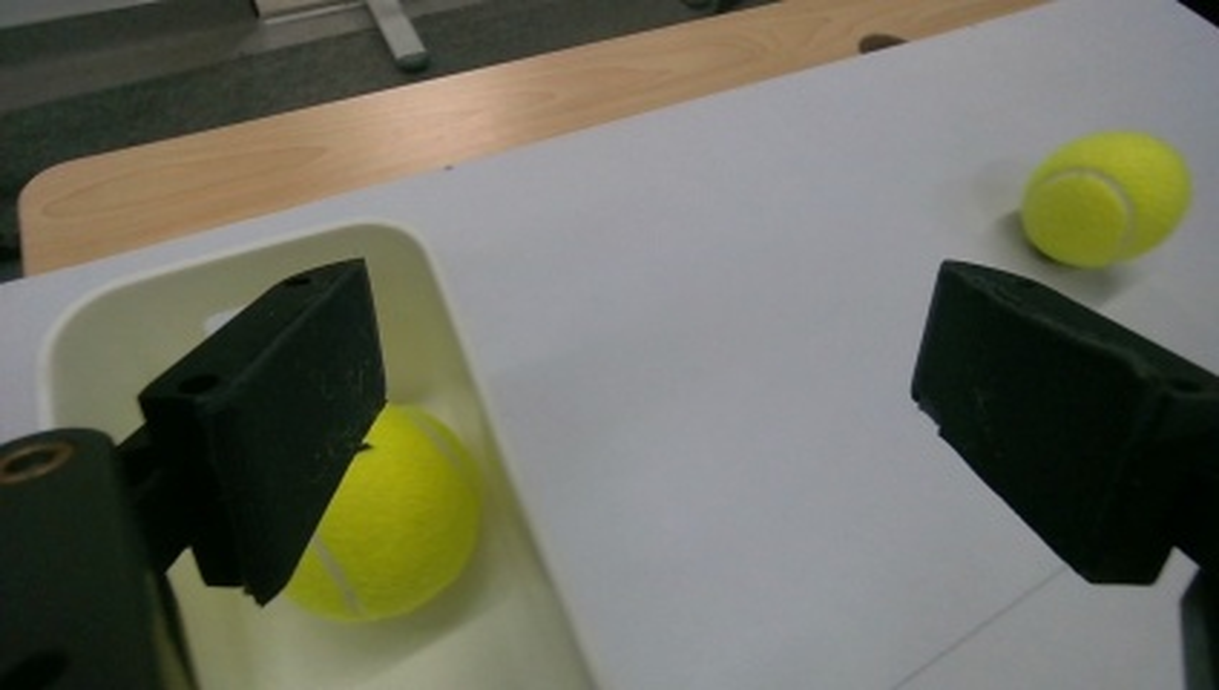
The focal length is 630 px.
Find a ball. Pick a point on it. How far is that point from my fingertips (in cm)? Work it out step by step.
Where the fingertips would meet: at (636, 318), depth ~ 10.8 cm
Ball: at (1105, 199), depth ~ 29.1 cm
Forward = object depth - fingertip depth = 29.1 - 10.8 = 18.3 cm
Right of the fingertips ~ 22.9 cm
Down from the fingertips ~ -6.4 cm
Distance = sqrt(forward**2 + right**2 + down**2) = sqrt(18.3**2 + 22.9**2 + (-6.4)**2) = 30.0 cm
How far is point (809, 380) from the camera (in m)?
0.281
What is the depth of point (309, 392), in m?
0.077
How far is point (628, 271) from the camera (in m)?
0.304
